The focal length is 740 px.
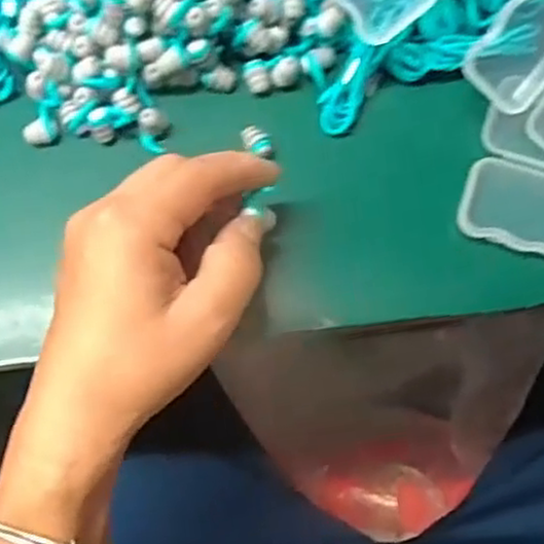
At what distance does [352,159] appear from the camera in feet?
1.15

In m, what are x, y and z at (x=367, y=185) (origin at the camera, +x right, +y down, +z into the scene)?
(0.043, -0.039, 0.351)

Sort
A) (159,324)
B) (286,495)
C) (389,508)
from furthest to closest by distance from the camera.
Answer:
1. (389,508)
2. (286,495)
3. (159,324)

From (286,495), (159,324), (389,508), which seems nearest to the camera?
(159,324)

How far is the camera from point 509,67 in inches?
13.46

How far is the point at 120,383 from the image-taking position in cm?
24.4

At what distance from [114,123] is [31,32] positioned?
2.28 inches

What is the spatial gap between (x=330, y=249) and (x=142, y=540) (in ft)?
0.68

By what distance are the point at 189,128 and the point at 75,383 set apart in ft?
0.48

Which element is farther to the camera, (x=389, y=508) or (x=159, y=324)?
(x=389, y=508)

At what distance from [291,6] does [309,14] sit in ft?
0.03

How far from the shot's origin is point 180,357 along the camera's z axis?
0.25 meters

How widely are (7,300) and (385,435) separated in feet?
1.07

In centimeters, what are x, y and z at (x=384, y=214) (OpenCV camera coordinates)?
(5.1, -2.5, 34.9)

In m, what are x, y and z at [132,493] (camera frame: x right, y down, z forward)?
(-0.083, 0.131, 0.425)

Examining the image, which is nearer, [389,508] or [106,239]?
[106,239]

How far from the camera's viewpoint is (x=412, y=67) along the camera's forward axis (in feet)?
1.13

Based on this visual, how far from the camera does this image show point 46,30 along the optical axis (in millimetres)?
341

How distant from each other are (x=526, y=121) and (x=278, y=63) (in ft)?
0.36

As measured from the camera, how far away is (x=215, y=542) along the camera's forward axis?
1.448 feet

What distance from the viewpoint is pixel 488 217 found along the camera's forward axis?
33.6 cm

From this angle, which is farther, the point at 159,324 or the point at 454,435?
the point at 454,435

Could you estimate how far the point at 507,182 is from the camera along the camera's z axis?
336 millimetres
